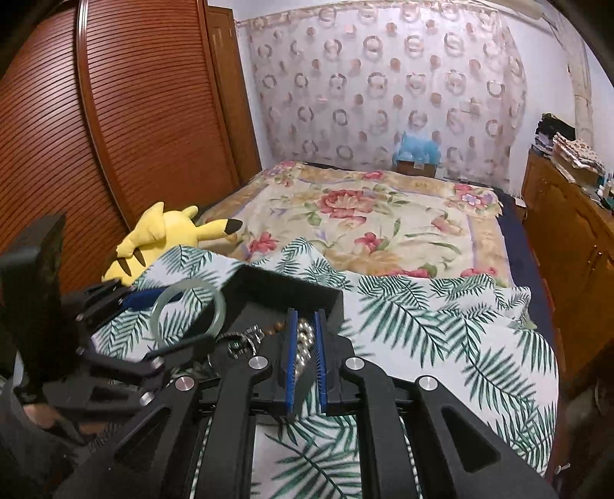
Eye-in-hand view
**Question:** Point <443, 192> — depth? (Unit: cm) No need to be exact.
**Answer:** Roughly 102 cm.

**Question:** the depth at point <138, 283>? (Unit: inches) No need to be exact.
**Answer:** 14 in from the camera.

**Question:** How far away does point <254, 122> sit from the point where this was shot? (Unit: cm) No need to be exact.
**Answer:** Looks like 204 cm.

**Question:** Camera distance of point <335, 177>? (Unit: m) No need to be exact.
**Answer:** Depth: 1.28 m.

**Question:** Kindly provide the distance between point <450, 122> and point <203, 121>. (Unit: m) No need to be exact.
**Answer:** 1.70 m

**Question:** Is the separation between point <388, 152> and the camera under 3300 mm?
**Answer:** yes

